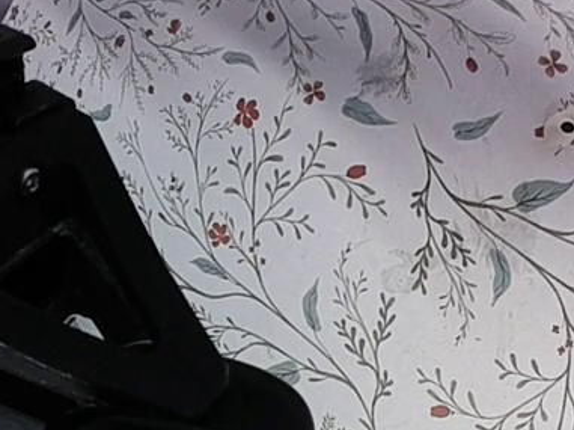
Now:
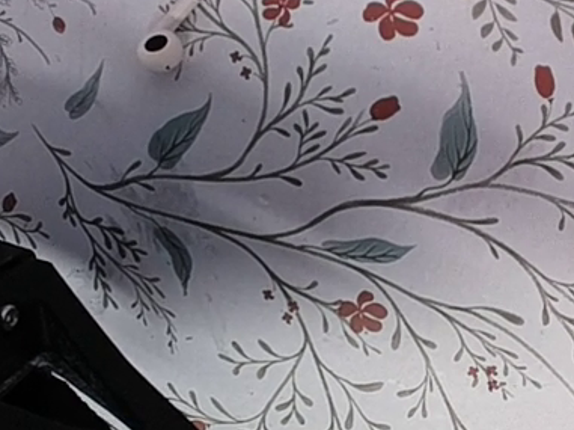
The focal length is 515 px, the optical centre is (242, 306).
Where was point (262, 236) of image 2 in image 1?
[571, 287]
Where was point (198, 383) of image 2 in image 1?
[464, 376]
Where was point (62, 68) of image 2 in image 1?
[462, 97]
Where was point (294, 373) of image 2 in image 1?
[545, 392]
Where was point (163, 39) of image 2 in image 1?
[571, 127]
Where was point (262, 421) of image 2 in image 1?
[501, 422]
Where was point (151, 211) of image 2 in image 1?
[495, 235]
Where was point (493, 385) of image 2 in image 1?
out of view
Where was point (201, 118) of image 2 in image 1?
[562, 189]
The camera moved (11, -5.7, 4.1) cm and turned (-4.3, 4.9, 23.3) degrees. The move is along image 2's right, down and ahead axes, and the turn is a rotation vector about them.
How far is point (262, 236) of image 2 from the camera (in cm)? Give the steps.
Match in image 1: (571, 287)
Lens distortion: too large to triangulate
Depth by eye ≈ 17.4 cm
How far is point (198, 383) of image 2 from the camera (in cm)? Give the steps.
Match in image 1: (464, 376)
Lens distortion: too large to triangulate
Depth by eye ≈ 20.8 cm
